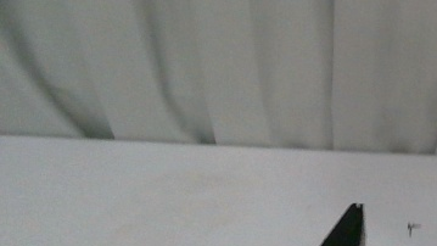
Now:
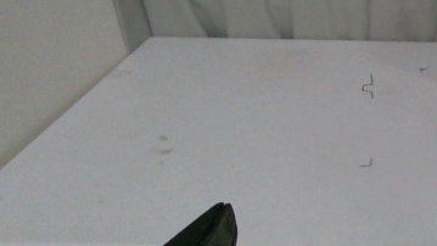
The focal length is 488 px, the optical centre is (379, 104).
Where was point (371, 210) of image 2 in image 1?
out of view
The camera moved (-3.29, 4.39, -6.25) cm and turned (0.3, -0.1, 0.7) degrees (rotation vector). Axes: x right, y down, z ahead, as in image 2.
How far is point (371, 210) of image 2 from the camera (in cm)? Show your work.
Match in image 1: out of view, so can't triangulate
Depth by eye: about 47.6 cm
